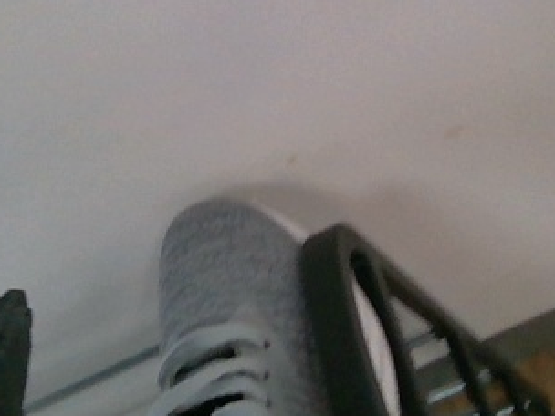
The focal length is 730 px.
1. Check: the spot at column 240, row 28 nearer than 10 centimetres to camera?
no
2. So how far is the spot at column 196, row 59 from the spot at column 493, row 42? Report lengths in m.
0.138 metres
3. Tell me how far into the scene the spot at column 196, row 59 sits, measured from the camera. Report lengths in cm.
29.2 centimetres
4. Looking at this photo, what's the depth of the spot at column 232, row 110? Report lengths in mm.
320 millimetres
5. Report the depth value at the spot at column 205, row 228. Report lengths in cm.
35.3 centimetres
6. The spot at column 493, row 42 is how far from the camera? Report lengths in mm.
330 millimetres
